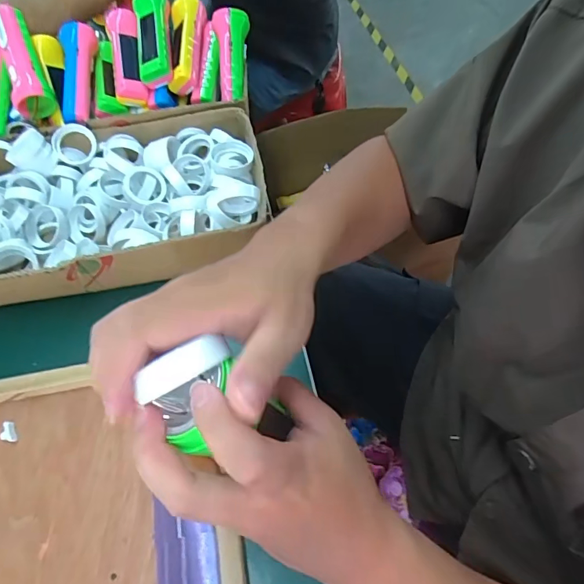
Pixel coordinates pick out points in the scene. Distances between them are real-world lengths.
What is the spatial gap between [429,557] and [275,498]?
0.357 ft

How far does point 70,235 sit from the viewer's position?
53.4 cm

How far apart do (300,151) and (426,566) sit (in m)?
1.02

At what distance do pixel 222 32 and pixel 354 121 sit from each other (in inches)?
21.71

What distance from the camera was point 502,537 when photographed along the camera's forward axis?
1.335ft

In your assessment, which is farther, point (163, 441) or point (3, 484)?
point (3, 484)

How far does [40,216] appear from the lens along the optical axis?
0.54 metres

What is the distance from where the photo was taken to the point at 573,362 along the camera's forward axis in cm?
29.5

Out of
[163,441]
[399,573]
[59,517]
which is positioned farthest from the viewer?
[59,517]

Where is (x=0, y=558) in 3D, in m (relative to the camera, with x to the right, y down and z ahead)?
(-0.243, 0.218, 0.371)

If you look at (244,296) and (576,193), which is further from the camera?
(576,193)

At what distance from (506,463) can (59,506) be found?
391 mm

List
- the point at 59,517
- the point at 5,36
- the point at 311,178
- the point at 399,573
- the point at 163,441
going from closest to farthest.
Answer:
the point at 163,441 → the point at 399,573 → the point at 59,517 → the point at 5,36 → the point at 311,178

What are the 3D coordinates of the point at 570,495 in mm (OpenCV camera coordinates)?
(173, 124, 299)

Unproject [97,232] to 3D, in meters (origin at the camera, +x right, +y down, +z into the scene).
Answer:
(-0.244, -0.075, 0.526)

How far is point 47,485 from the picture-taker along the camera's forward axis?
0.40 meters

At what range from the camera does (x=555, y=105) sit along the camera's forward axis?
26.3 centimetres

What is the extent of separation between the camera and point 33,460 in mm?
409

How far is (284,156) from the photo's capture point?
1129 mm

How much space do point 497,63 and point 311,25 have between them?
2.706ft

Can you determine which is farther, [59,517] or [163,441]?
[59,517]

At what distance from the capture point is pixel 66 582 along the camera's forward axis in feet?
1.18

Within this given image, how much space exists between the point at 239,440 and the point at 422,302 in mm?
418
